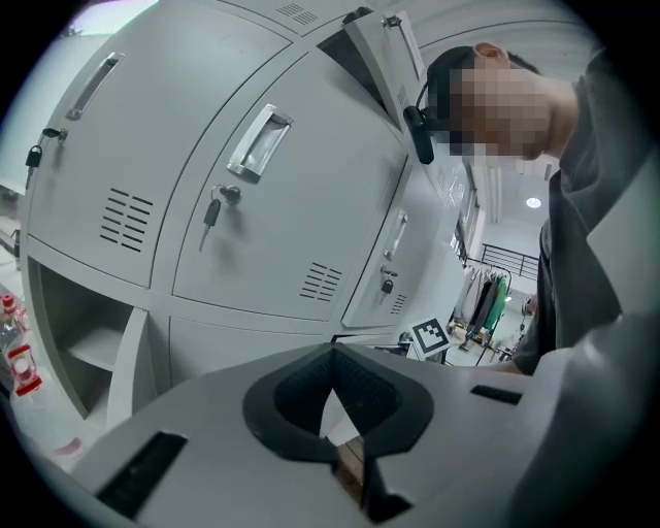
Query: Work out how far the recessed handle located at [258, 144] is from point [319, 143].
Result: Close to 8.8 cm.
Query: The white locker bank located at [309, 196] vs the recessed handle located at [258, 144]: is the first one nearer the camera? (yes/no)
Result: no
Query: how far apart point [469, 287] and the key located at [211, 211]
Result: That's roughly 220.3 cm.
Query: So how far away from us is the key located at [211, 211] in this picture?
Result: 12.5 cm from the camera.
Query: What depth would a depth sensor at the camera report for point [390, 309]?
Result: 40.9 cm or so.
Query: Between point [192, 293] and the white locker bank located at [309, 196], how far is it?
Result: ~20.6 cm
